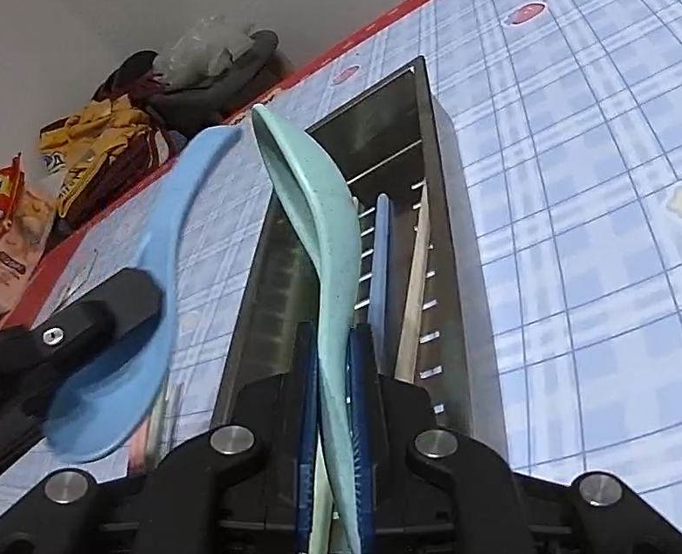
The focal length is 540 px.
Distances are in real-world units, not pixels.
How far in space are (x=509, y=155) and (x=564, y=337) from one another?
0.10 m

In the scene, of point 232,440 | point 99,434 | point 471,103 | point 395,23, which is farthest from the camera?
point 395,23

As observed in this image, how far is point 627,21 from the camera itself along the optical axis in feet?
0.75

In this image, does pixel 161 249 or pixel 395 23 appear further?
pixel 395 23

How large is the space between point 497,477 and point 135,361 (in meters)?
0.12

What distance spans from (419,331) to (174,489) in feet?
0.47

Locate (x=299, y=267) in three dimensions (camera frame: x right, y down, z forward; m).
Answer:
(-0.019, -0.004, 0.249)

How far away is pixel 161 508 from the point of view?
0.07 meters

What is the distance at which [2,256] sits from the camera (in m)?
0.81

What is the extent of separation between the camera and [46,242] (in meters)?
0.92

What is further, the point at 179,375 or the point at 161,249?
the point at 179,375

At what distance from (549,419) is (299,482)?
0.10 metres

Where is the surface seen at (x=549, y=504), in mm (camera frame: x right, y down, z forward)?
(33, 37, 76)

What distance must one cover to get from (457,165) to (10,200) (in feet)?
2.90

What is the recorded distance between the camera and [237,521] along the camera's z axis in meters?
0.07

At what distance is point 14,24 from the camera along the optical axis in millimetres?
1061

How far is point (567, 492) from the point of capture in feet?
0.24

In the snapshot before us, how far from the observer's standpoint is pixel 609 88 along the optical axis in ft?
0.69

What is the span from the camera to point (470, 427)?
0.12 metres

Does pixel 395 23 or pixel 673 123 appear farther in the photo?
pixel 395 23

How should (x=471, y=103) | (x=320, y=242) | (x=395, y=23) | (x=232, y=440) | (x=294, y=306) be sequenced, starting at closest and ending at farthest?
(x=232, y=440) → (x=320, y=242) → (x=294, y=306) → (x=471, y=103) → (x=395, y=23)

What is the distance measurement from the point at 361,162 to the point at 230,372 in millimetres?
156

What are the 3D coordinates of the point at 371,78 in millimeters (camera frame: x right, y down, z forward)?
(24, -155, 399)
